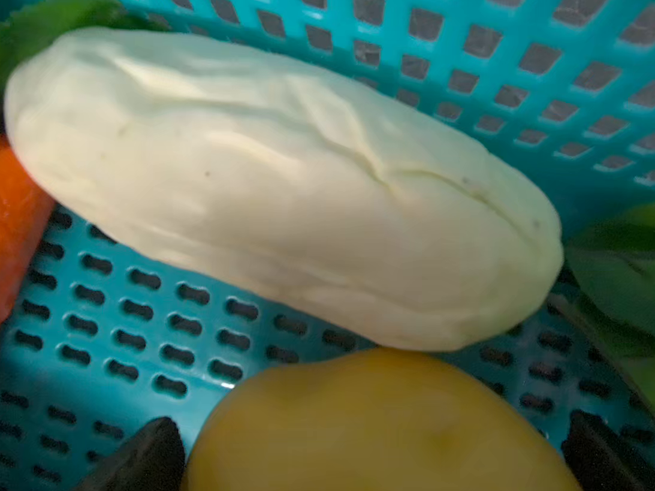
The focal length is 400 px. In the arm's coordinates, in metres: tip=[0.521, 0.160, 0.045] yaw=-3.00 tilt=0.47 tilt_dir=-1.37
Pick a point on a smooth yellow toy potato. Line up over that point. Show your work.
Smooth yellow toy potato: at (369, 476)
Where the gripper would land: (369, 446)
Offset right in the picture: about 0.001 m
Offset up in the picture: about 0.008 m (measured parallel to the ground, though from here the point appears below the landing spot)
Picture right, in the arm's axes = (cos(yaw), sin(yaw)) = (cos(-3.00), sin(-3.00)) = (-0.990, -0.141)
Picture up, in the arm's axes = (-sin(yaw), cos(yaw)) = (0.141, -0.990)
Move = offset right * picture right + offset up * picture up = 0.001 * (-0.990, -0.141) + 0.008 * (0.141, -0.990) = (0.000, -0.008) m
New position = tip + move = (0.521, 0.160) + (0.000, -0.008) = (0.521, 0.152) m
Length of the move = sqrt(0.000^2 + (-0.008)^2) = 0.008 m
Lined up already (within 0.02 m)? 0.008 < 0.02, so yes
